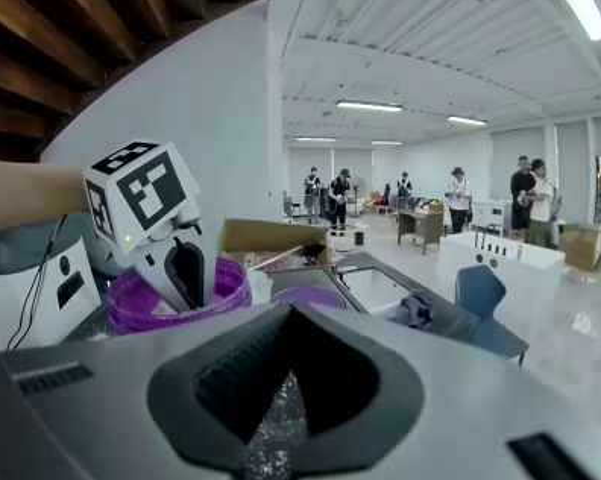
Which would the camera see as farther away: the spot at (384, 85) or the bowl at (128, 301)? spot at (384, 85)
